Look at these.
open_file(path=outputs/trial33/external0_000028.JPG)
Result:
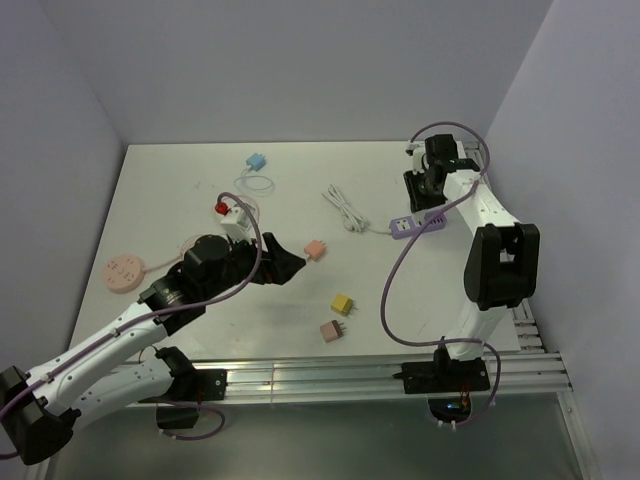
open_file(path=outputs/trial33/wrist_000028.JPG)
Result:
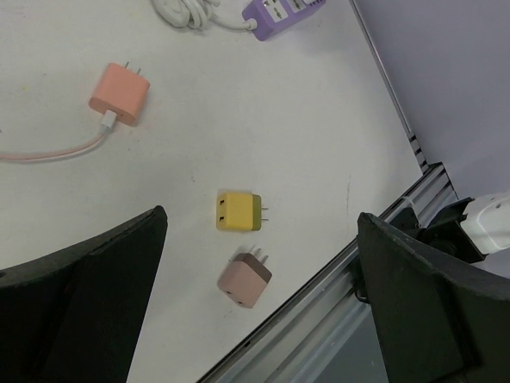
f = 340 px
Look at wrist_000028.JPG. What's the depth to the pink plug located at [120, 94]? 316 mm
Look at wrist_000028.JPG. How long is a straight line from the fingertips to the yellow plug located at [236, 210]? 224 mm
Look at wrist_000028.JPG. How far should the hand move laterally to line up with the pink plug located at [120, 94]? left 142 mm
